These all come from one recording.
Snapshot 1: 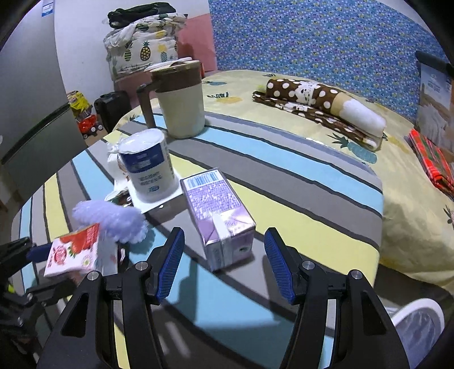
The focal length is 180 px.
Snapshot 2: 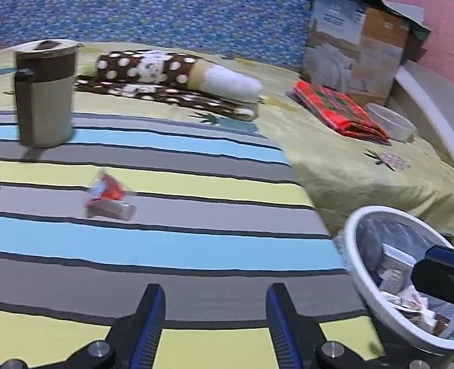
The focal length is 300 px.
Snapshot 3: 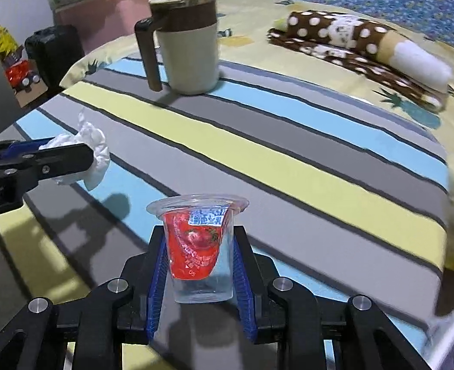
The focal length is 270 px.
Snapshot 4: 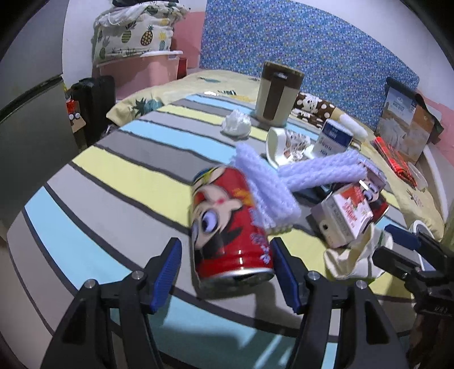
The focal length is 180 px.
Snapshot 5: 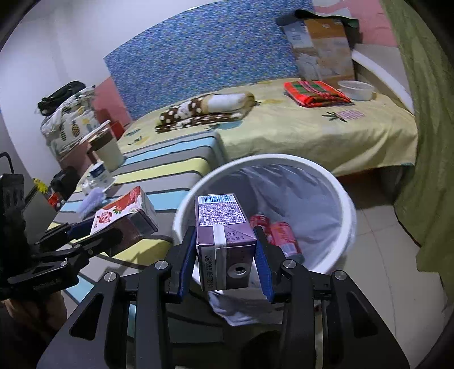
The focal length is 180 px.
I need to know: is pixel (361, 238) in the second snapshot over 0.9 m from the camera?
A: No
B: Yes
A
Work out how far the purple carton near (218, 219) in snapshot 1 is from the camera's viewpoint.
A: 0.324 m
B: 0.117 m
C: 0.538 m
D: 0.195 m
B
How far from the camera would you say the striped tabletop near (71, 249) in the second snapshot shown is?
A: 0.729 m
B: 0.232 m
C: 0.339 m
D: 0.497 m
B
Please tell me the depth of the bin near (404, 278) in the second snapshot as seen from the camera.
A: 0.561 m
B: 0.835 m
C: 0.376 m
C
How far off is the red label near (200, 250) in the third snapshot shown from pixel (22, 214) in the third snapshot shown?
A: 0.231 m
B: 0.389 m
A
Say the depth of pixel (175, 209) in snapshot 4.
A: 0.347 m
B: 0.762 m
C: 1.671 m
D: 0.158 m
D
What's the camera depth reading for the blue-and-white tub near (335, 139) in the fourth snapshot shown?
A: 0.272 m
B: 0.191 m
B
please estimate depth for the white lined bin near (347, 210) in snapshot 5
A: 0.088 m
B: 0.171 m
B
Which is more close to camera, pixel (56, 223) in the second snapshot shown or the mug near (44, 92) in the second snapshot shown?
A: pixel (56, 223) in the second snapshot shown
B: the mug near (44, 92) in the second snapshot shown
A
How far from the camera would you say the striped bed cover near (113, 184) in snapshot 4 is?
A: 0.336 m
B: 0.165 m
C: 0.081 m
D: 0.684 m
B
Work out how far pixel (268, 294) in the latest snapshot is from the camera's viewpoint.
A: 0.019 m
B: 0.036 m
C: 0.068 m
C
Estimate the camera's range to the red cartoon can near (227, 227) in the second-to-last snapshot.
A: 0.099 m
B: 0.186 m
A
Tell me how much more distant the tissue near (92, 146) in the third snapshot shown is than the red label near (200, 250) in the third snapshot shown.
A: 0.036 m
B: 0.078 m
B
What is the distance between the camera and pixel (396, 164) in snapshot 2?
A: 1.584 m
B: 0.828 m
B
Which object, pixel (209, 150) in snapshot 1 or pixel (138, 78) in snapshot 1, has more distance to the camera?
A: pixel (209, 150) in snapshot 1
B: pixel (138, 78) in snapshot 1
B
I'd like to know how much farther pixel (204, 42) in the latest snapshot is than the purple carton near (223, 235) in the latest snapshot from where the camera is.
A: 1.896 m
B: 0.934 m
B
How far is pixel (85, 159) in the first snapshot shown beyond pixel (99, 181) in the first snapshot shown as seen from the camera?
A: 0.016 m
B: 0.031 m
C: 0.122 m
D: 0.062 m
D
